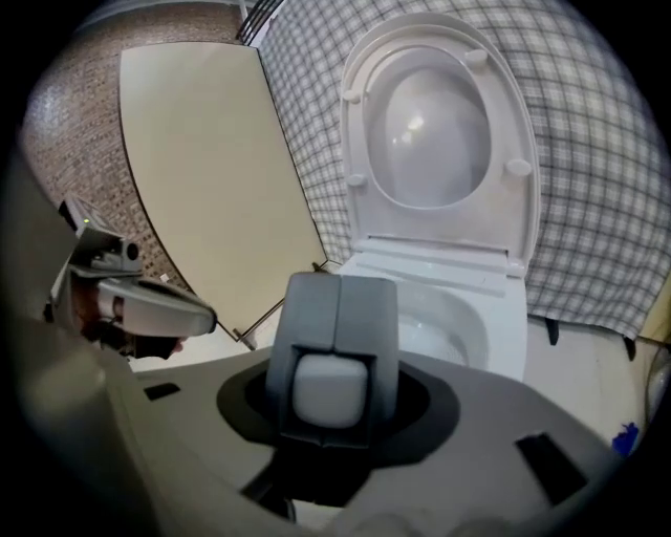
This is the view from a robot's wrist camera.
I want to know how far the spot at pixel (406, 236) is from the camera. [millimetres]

The estimated depth of the spot at pixel (406, 236) from the camera is 323 mm.

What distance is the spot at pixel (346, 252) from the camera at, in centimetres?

The spot at pixel (346, 252) is at a depth of 101.4 cm.

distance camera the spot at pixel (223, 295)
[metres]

The spot at pixel (223, 295) appears at a camera distance of 0.740 m.

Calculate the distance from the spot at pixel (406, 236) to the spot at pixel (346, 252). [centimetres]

The distance separating the spot at pixel (406, 236) and the spot at pixel (346, 252) is roughly 69.7 cm.

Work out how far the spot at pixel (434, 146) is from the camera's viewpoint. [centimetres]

In this image, the depth of the spot at pixel (434, 146) is roughly 23.6 cm.

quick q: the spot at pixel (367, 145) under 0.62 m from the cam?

yes

